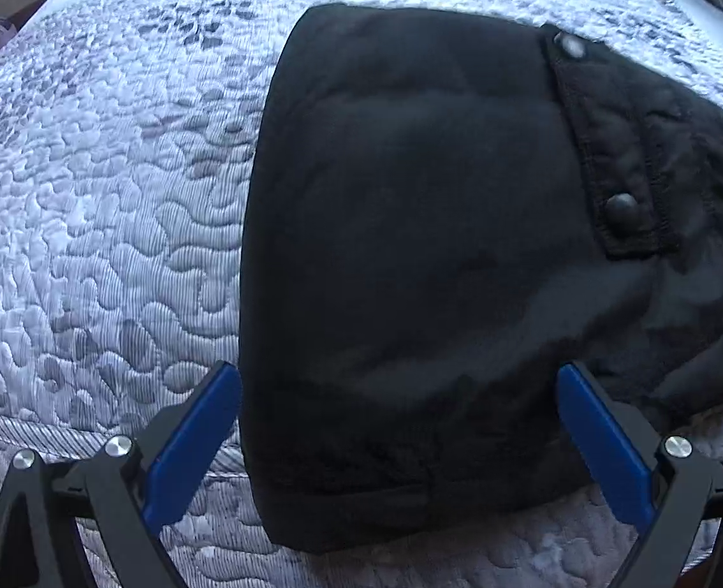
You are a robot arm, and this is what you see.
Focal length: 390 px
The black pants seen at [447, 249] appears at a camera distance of 119 mm.
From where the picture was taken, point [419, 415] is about 106 mm away.
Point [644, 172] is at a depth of 134 mm.
